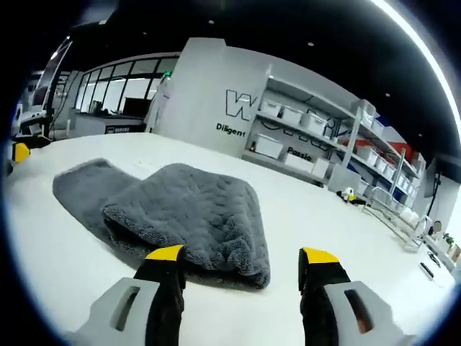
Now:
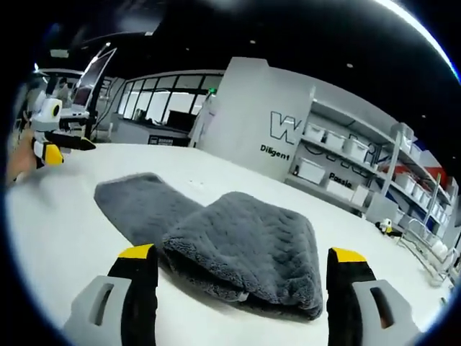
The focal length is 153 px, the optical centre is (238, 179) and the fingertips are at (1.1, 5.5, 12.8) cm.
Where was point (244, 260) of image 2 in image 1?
[174, 224]
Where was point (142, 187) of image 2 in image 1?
[92, 173]
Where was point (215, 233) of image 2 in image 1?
[148, 201]
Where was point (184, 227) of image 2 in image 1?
[118, 197]
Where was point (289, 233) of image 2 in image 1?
[225, 196]
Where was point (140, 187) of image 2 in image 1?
[91, 173]
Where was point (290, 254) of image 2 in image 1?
[225, 216]
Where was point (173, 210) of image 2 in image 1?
[118, 189]
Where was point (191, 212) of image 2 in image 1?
[130, 186]
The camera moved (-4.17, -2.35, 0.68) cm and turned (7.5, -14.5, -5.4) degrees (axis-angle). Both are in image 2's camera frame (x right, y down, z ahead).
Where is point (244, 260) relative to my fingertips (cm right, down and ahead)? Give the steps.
Same point in image 1: (174, 224)
Lens distortion: too large to triangulate
Depth: about 14.8 cm
Right of the camera: about 0.6 cm
Down from the camera: about 8.7 cm
Offset = (right, down, depth) - fingertips = (0.6, 8.7, 14.8) - (1.1, 5.5, 12.8) = (-0.5, 3.2, 2.0) cm
Is that point where the fingertips would close? no
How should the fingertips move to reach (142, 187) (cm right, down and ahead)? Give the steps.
Same point in image 1: (92, 173)
Lens distortion: too large to triangulate
Depth: about 26.7 cm
Right of the camera: about -19.7 cm
Down from the camera: about 1.5 cm
Offset = (right, down, depth) - fingertips = (-19.7, 1.5, 26.7) - (1.1, 5.5, 12.8) = (-20.8, -4.0, 13.9) cm
Is that point where the fingertips would close? no
